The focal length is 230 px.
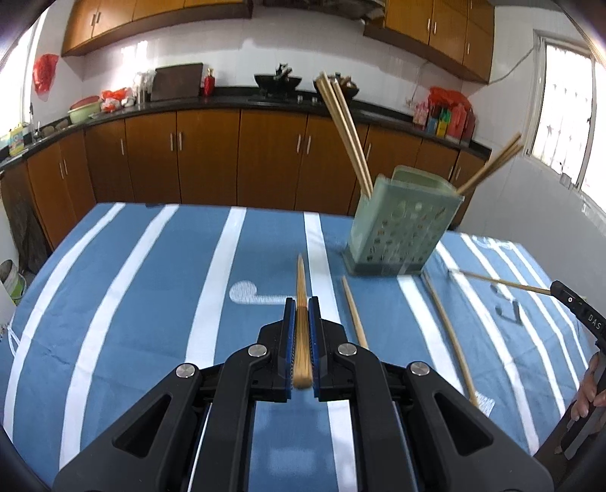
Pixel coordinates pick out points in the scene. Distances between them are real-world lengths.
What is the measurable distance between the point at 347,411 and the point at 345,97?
1656 mm

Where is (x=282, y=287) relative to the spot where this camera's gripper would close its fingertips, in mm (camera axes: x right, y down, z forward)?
(-24, 16, 154)

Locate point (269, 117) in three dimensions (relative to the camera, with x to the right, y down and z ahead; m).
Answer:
(-0.181, -0.717, 1.159)

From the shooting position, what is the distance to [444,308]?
287 mm

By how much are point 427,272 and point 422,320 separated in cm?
11.2

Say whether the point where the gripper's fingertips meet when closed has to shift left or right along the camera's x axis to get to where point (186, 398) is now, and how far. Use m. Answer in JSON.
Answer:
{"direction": "left", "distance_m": 0.032}

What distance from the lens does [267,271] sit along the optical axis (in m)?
0.30

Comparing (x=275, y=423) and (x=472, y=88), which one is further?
(x=472, y=88)

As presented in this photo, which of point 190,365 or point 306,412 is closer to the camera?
point 190,365

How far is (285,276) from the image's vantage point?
0.983ft

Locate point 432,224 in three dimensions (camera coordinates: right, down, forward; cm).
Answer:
(17.3, -2.8, 27.6)

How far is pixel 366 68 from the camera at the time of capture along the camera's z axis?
1.45 m

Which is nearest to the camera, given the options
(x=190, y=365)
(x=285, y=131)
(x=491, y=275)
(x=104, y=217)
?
(x=190, y=365)

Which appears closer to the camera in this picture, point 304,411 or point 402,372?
point 402,372

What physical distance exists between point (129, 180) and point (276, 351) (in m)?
1.68

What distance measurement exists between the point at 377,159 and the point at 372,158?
3.3 cm

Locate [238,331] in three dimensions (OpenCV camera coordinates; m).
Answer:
(-0.066, 0.088, 0.224)

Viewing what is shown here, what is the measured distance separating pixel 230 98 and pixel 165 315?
1.52 meters

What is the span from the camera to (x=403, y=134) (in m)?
1.30

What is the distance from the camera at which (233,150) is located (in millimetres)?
1247

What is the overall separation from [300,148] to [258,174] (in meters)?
0.30

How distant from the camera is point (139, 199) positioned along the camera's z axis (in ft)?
4.30

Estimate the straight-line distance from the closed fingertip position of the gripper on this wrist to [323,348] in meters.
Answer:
0.06

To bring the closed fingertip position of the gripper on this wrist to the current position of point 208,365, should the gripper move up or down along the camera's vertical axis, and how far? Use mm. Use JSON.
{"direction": "down", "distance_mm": 77}

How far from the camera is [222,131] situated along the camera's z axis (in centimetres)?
116.1

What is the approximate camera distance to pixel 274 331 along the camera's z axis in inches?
3.61

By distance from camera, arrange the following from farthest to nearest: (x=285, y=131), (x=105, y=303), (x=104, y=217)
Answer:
1. (x=285, y=131)
2. (x=104, y=217)
3. (x=105, y=303)
